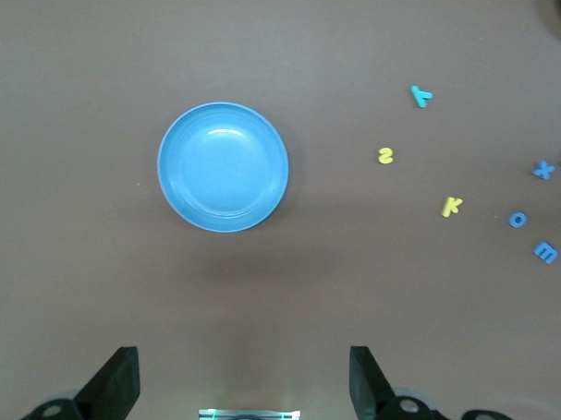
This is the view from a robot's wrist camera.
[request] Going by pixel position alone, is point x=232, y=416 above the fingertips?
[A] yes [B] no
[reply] B
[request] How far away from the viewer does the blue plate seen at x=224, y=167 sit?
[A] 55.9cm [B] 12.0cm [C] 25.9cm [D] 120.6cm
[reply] A
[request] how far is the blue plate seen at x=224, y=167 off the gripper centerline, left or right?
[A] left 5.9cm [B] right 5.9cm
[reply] A
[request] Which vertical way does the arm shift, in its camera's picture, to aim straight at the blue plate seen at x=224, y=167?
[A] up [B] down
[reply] A
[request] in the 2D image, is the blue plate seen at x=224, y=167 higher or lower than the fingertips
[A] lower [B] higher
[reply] B
